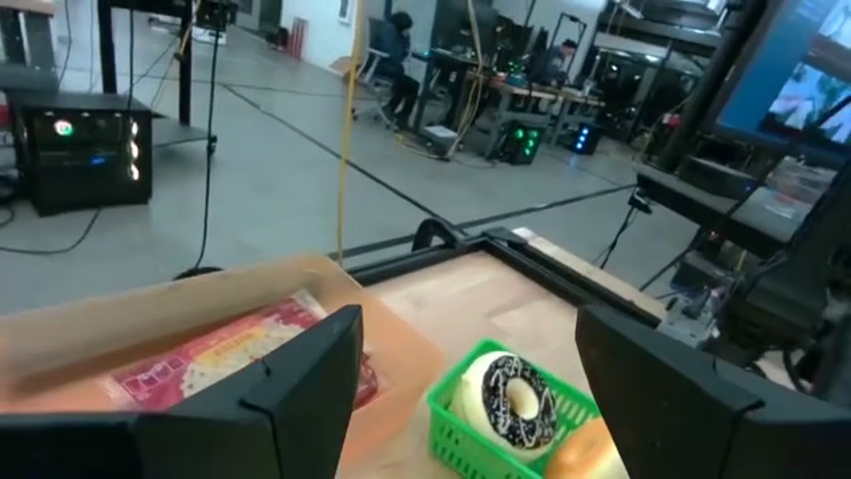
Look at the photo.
(1) Please say which way the doughnut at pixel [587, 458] must be moved horizontally for it to be centred in this photo.
Solution: left
(2) Retreating from the green basket at pixel [466, 451]: gripper down or up in the image?
Solution: up
(3) In this gripper-camera shot, is the donut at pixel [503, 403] positioned within 6 inches of the fingertips, measured point to point? Yes or no?
Solution: no
(4) Considering only down and up in the image, which one backs the gripper off from the doughnut?
Solution: up
(5) fingertips short of the doughnut after moving the gripper 7 inches forward? Yes or no?
Solution: no
